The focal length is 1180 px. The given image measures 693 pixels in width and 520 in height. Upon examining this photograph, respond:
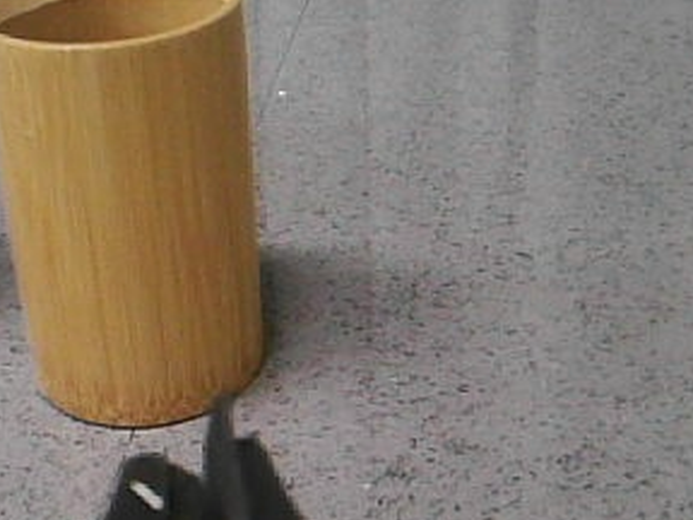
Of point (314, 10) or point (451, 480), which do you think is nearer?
point (451, 480)

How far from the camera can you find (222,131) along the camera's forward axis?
345 mm

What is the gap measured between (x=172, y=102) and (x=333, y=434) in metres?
0.118

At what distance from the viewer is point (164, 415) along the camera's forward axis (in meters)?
0.377

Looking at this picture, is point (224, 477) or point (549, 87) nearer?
point (224, 477)

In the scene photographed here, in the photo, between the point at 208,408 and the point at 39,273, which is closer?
the point at 39,273

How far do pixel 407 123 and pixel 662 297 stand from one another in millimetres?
177

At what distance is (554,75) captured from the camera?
2.026 feet

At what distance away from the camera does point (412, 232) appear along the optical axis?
0.484 m

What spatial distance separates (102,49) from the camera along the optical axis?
31.4cm

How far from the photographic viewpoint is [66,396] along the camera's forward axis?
0.378m

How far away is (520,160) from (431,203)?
0.054 metres

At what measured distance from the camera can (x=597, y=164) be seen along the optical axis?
0.530 metres

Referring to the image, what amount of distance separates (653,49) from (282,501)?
22.71 inches

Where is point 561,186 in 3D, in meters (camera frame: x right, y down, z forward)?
(0.089, -0.031, 0.514)

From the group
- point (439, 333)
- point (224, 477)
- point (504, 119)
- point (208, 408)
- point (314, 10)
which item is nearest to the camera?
point (224, 477)

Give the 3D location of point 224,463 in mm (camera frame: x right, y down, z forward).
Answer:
(-11, 19, 109)

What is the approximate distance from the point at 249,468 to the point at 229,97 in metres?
0.246

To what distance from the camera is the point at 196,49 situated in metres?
0.327

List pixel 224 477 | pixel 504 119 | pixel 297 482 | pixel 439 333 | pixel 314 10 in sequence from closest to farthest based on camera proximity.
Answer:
pixel 224 477 < pixel 297 482 < pixel 439 333 < pixel 504 119 < pixel 314 10

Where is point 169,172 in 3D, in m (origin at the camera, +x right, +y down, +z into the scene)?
(-0.051, -0.025, 0.337)

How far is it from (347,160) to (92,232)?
0.722ft

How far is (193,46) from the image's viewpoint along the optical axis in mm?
326
